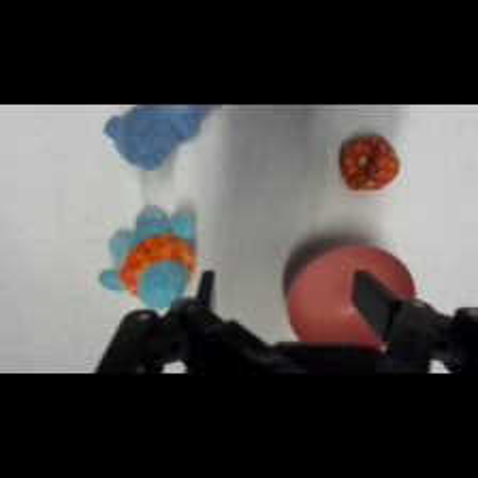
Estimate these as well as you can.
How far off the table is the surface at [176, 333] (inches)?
Measured up from the table, the surface at [176, 333] is at 11.6 inches.
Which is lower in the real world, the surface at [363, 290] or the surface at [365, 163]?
Of the surface at [363, 290] and the surface at [365, 163], the surface at [365, 163] is lower.
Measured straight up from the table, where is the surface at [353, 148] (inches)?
Relative to the table, the height of the surface at [353, 148] is 1.4 inches.
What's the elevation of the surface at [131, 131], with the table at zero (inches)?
The surface at [131, 131] is 2.5 inches above the table.
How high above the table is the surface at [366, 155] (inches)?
Measured up from the table, the surface at [366, 155] is at 1.6 inches.
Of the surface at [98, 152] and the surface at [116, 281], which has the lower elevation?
The one that's lower is the surface at [98, 152].
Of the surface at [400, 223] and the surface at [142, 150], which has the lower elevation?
Of the surface at [400, 223] and the surface at [142, 150], the surface at [400, 223] is lower.
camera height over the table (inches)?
The lens's height over the table is 15.1 inches.
